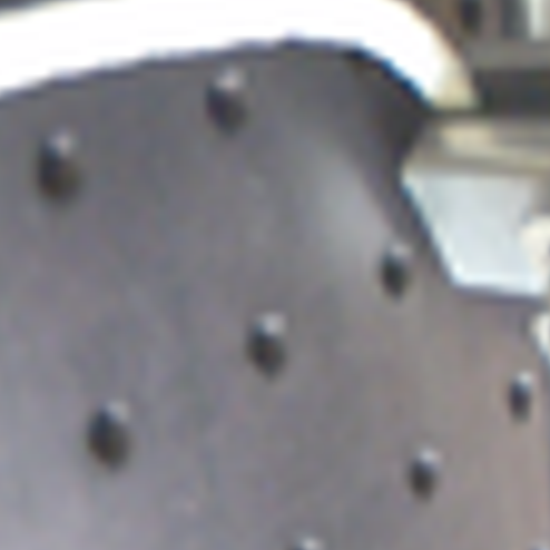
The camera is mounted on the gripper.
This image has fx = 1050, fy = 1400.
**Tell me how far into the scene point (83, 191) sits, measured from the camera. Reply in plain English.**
Roughly 11.8 centimeters.

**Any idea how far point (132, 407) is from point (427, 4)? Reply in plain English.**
Looks like 6.5 centimeters.

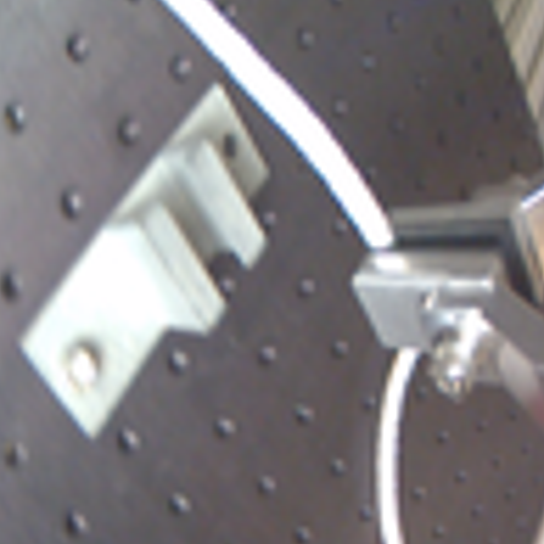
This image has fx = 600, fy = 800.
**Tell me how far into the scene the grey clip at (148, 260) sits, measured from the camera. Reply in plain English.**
Roughly 15.8 centimeters.

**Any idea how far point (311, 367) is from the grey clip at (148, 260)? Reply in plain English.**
Looks like 8.3 centimeters.

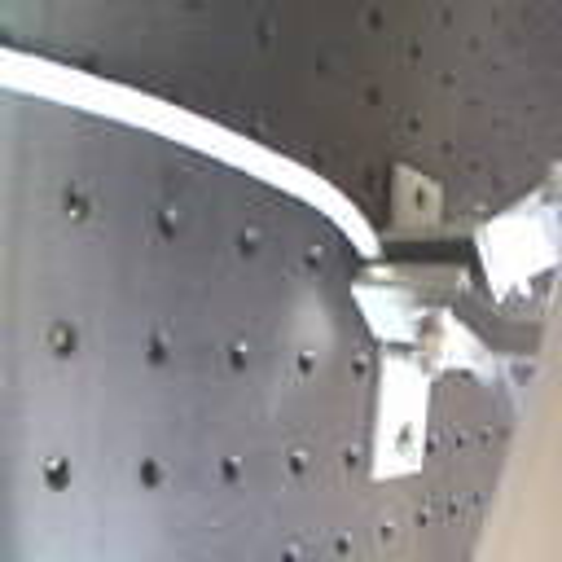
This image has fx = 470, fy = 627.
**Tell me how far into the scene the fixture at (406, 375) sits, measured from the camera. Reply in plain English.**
Roughly 17.1 centimeters.

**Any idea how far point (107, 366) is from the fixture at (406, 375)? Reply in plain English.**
Looks like 11.0 centimeters.

